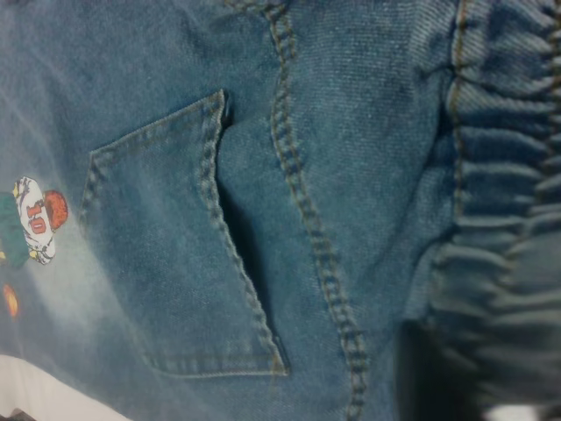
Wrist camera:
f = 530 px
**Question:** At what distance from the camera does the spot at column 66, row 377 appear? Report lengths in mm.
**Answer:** 364 mm

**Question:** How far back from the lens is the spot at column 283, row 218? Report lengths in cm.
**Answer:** 18.9 cm

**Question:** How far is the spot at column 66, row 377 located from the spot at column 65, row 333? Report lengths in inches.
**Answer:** 1.3 in

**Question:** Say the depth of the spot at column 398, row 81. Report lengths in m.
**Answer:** 0.139 m

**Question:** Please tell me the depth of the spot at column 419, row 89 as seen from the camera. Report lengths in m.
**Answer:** 0.138 m

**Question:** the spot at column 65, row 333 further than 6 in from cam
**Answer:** Yep

